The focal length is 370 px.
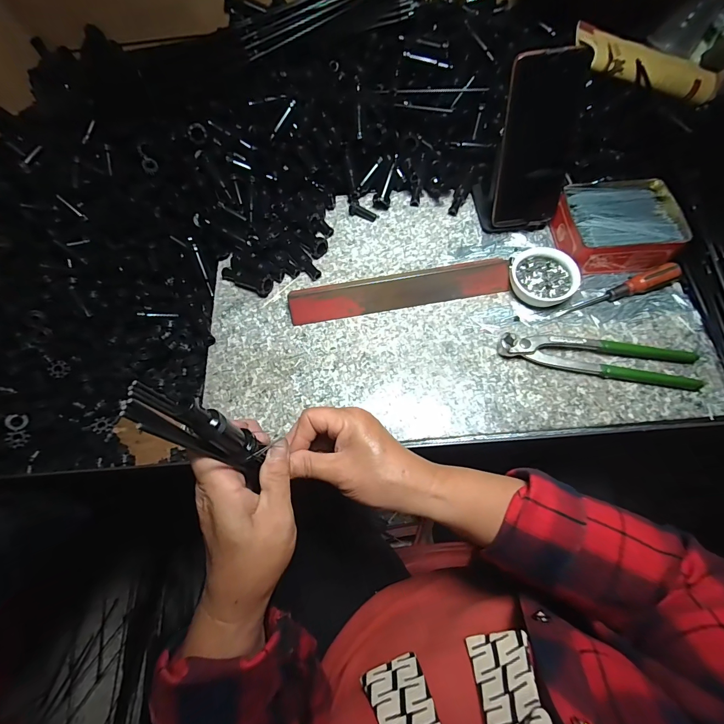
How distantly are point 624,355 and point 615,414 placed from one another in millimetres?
71

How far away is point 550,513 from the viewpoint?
27.1 cm

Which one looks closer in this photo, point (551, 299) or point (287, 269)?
point (551, 299)

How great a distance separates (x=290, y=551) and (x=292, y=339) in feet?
0.792

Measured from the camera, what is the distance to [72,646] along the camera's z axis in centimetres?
101.1

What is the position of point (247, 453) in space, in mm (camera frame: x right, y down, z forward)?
(-77, 62, 248)

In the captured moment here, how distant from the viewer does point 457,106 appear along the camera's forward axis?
491 mm

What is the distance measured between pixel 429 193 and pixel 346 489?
0.424 m

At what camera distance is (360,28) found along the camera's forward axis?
0.482m

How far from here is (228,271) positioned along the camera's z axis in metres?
0.466

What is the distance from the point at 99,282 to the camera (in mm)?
445

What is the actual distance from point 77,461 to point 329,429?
11.95 inches

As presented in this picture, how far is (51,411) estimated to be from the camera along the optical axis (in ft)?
1.306

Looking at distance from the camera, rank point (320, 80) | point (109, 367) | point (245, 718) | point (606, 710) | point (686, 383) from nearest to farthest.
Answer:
point (606, 710) → point (245, 718) → point (686, 383) → point (109, 367) → point (320, 80)

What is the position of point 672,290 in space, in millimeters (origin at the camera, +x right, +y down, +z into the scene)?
(364, -84, 430)

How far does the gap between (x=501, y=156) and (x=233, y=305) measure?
0.360m

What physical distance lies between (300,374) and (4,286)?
33.6cm

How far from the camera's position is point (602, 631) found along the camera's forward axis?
0.897ft

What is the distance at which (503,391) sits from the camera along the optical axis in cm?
39.2

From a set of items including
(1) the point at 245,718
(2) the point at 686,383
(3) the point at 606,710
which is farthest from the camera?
(2) the point at 686,383

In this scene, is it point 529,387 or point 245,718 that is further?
point 529,387

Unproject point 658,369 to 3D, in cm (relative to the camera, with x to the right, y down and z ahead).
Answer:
(31.9, 0.8, 39.4)
